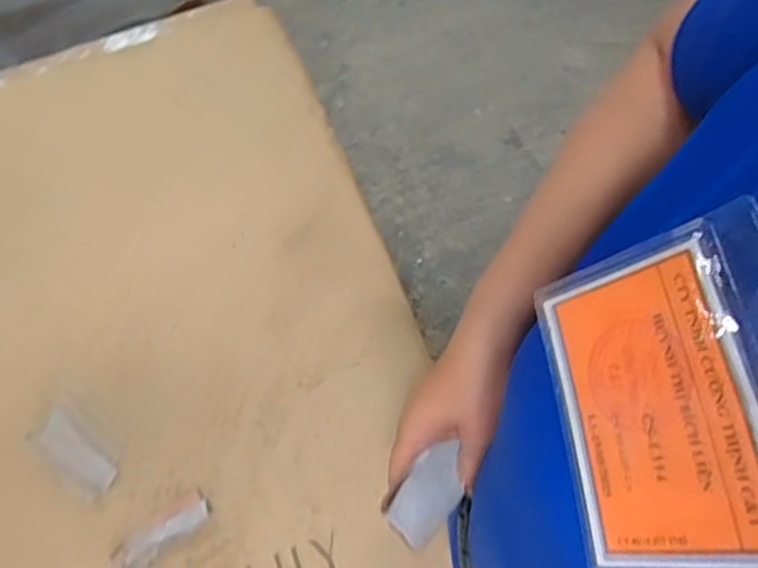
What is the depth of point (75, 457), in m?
0.707
